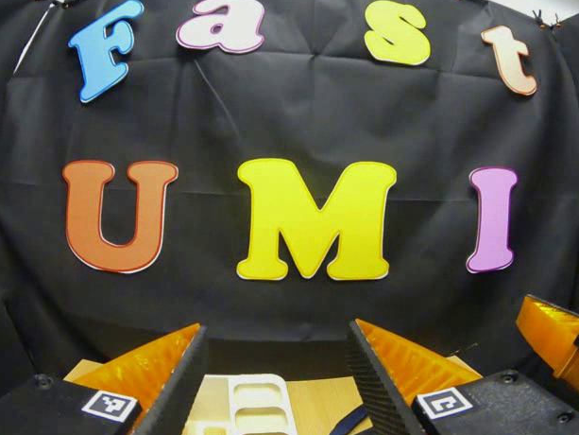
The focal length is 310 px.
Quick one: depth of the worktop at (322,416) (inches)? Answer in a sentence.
The distance from the camera to the worktop at (322,416) is 20.9 inches.
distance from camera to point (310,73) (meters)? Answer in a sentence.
The depth of point (310,73) is 0.610 meters.
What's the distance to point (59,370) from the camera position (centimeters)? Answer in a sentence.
Point (59,370) lies at roughly 57.5 centimeters from the camera.
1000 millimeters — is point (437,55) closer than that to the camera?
yes
